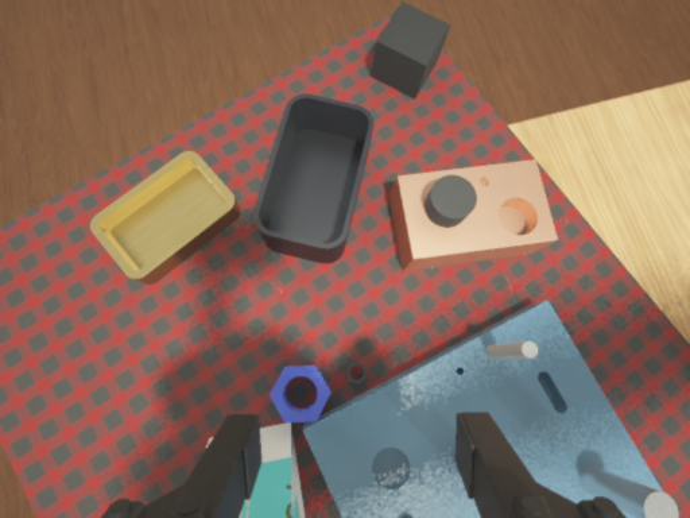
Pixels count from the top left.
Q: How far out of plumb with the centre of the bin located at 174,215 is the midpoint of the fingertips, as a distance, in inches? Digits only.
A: 6.5
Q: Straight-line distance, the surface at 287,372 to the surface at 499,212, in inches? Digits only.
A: 6.8
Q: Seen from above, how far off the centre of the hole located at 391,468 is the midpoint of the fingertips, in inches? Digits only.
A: 1.8
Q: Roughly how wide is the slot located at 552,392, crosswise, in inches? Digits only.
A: 0.3
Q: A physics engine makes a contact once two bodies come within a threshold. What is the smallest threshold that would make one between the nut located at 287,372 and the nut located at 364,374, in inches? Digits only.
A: 0.5
